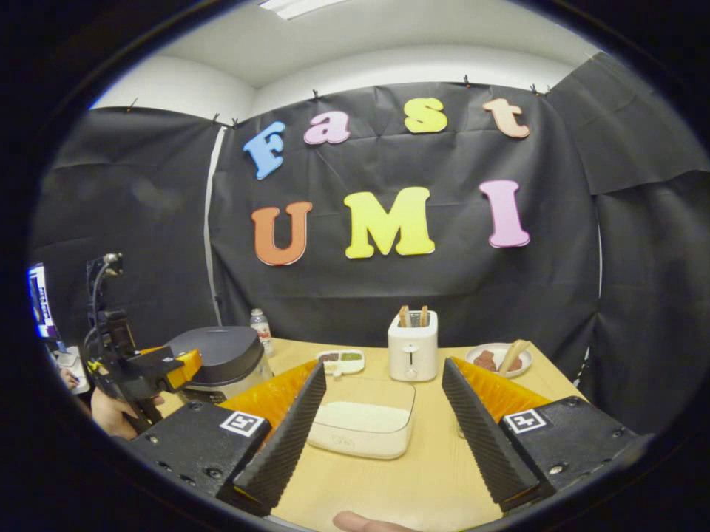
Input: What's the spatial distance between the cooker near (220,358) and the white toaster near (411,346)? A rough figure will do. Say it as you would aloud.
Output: Forty-three centimetres
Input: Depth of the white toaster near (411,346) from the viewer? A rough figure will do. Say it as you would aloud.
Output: Fifty-four centimetres
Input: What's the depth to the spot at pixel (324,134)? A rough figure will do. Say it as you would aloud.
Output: Ninety-nine centimetres
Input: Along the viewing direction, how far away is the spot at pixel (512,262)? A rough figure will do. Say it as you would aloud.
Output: Seventy-six centimetres
